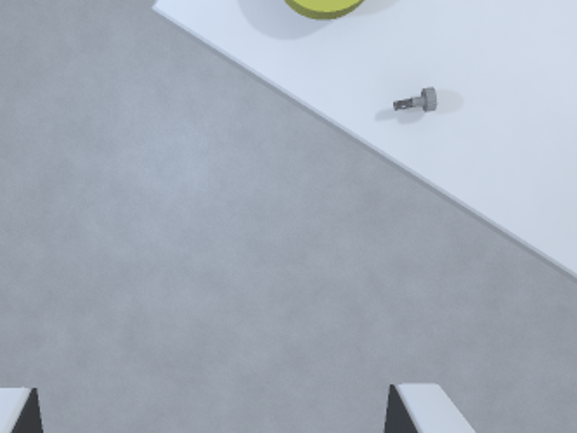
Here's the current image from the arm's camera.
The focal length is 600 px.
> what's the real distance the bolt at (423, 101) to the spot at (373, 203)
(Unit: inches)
29.1 in.
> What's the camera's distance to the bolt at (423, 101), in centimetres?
38.9 cm.
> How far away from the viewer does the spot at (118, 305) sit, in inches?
43.9 in.
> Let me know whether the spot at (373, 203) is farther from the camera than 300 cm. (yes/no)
No.
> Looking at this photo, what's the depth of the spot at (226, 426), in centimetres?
113.9 cm.
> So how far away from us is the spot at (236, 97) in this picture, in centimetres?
110.2 cm.
